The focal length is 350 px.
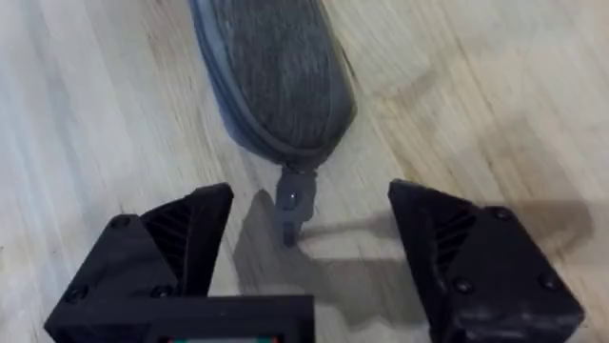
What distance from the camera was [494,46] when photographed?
210 millimetres

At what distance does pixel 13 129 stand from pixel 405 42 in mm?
351

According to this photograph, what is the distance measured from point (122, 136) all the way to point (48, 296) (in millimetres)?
153

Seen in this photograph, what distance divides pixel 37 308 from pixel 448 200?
346 millimetres

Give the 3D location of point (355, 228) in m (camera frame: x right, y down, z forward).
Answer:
(0.030, 0.040, 0.226)

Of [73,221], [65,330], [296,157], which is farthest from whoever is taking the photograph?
[73,221]

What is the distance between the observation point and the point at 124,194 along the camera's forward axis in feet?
0.92

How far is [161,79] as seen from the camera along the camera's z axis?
277mm

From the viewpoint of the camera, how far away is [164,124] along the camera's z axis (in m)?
0.27

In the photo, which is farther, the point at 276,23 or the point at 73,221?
the point at 73,221

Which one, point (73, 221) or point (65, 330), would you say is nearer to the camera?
point (65, 330)

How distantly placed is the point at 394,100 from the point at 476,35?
6.2cm

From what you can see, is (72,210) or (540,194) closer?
(540,194)

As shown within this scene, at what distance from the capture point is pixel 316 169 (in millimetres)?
235

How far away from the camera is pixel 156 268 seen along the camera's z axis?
4.68 inches

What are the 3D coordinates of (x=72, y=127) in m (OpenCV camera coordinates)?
(-0.204, -0.034, 0.300)

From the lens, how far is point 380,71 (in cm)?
22.8

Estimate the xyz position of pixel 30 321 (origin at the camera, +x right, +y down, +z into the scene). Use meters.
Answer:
(-0.240, 0.134, 0.301)

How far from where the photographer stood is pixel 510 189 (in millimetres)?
202

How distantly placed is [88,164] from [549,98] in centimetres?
33.9

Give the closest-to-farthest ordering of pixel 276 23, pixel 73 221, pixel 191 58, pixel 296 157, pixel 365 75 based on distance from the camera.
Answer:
pixel 276 23
pixel 296 157
pixel 365 75
pixel 191 58
pixel 73 221

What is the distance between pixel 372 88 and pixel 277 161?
3.19 inches

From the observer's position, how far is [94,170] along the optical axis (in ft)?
0.95
